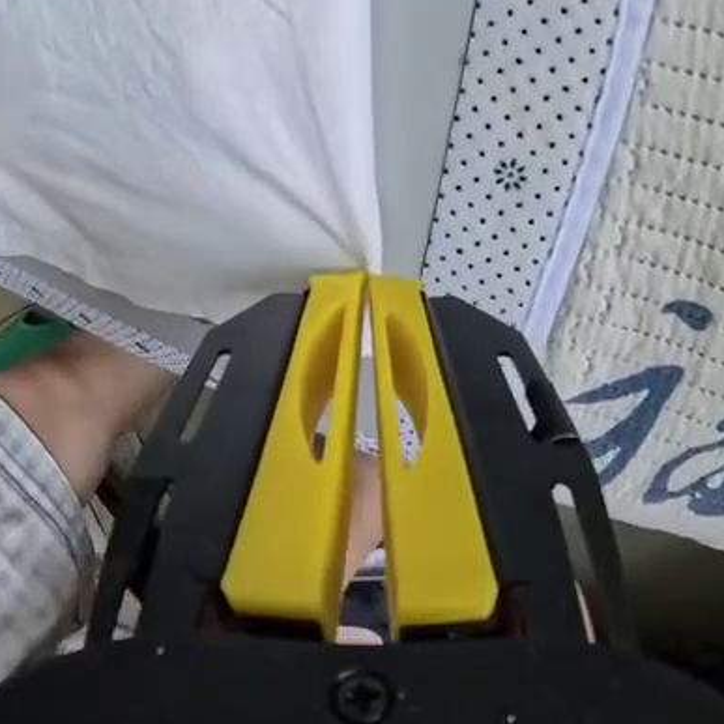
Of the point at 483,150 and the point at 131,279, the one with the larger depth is the point at 131,279.
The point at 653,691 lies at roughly 2 in from the camera.
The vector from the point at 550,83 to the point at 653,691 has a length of 7 in.
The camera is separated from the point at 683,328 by 8 in.
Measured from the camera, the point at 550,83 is 6 in away.
